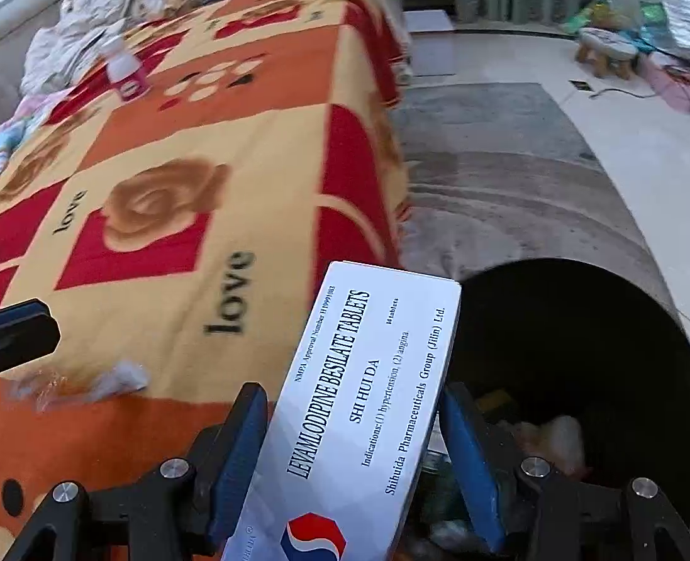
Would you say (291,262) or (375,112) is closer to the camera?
(291,262)

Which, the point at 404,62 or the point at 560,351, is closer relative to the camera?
the point at 560,351

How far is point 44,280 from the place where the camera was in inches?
10.79

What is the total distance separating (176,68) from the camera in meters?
0.507

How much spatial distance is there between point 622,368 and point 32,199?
2.124 feet

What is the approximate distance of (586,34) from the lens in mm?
1137

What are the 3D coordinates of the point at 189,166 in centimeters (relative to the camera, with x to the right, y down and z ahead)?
(-13.7, -10.1, 31.3)

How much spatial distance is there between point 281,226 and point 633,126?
136.9 cm

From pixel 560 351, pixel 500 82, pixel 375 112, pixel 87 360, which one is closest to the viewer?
pixel 87 360

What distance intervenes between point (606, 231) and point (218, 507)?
0.968m

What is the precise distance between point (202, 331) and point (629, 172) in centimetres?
116.7

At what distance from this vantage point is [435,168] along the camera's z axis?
96.8cm

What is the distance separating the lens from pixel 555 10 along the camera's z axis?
1501 millimetres

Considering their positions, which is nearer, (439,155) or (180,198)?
(180,198)

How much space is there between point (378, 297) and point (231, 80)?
16.15 inches

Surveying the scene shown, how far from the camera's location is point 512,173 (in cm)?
91.6

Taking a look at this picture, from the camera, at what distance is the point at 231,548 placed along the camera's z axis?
0.280 feet

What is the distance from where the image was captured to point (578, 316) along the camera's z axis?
222 mm

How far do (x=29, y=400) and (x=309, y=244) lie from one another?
9.29 inches

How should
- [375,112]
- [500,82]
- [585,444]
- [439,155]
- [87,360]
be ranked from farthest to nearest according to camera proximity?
[500,82] > [439,155] > [375,112] > [585,444] > [87,360]

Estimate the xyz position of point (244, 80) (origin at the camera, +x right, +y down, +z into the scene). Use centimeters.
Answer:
(-11.7, -23.4, 40.0)

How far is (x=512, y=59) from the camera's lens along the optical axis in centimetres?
132.7

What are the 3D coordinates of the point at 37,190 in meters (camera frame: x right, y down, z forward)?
(-0.413, -0.125, 0.391)
